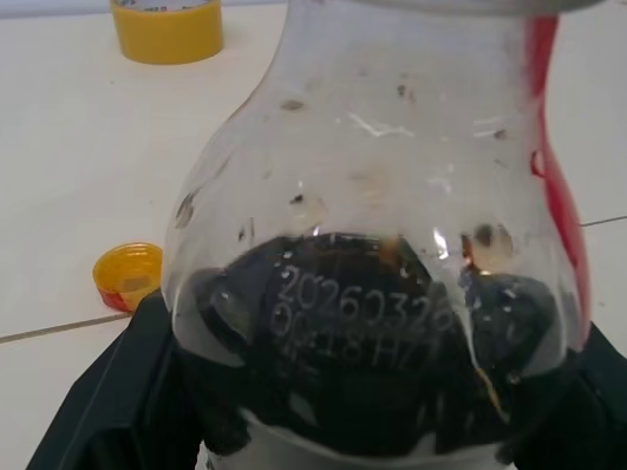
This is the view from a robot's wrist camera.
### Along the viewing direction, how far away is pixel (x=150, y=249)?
about 7.7 in

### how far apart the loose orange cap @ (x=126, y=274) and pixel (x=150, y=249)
about 0.5 in

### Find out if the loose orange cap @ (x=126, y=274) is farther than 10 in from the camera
no

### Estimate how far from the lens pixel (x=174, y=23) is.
about 13.8 in

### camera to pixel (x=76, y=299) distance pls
about 7.4 in

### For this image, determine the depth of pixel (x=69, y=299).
about 7.4 in

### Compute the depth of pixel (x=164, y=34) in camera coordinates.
about 14.0 in

